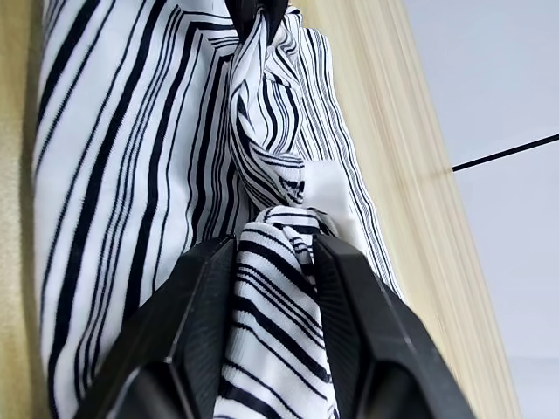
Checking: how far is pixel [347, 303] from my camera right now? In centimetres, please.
6.2
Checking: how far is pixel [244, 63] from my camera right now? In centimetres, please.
12.8
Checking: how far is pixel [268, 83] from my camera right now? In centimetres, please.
17.5
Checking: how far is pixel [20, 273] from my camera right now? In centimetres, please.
7.4
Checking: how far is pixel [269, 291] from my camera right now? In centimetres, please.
8.7
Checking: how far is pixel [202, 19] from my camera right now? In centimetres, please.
14.4
